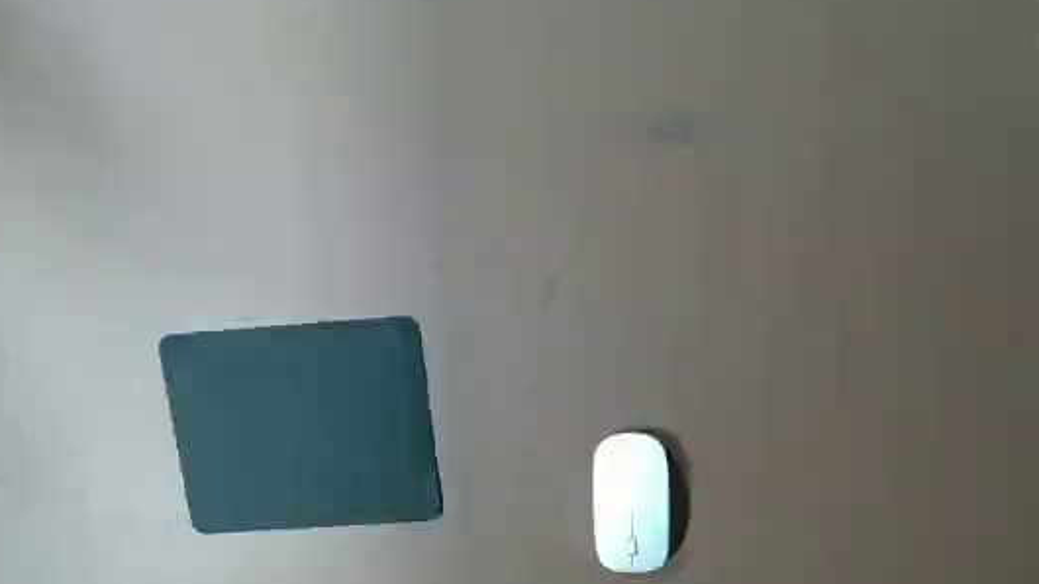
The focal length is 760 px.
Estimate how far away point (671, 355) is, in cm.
57.3
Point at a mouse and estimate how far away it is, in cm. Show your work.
Location: (634, 496)
Opposite edges: (632, 432), (632, 573)
Apparent span = 573 - 432 = 141 px
Real span ≈ 11.2 cm
Distance from the camera = focal length · real span / apparent span = 760 · 11.2 / 141 = 60.4 cm
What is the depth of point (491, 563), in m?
0.61
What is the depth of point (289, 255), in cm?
57.1
